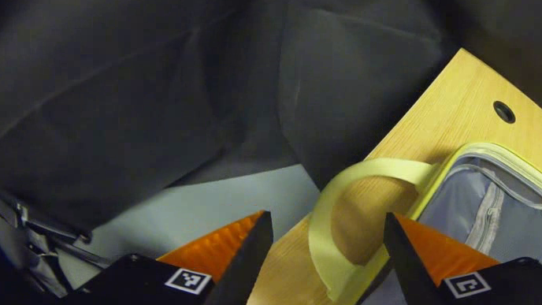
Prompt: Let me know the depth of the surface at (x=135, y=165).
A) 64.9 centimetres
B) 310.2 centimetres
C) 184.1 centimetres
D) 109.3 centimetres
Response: A

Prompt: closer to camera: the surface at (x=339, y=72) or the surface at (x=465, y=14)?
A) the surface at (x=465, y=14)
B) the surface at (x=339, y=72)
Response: A

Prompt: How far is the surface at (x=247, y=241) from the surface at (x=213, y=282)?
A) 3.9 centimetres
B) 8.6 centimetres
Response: A

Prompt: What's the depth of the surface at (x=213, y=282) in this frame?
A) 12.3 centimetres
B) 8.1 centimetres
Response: B

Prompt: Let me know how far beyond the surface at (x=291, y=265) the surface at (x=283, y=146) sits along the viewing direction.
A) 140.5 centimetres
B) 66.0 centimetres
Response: B

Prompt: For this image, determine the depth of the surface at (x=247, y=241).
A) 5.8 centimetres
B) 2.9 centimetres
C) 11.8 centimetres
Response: C

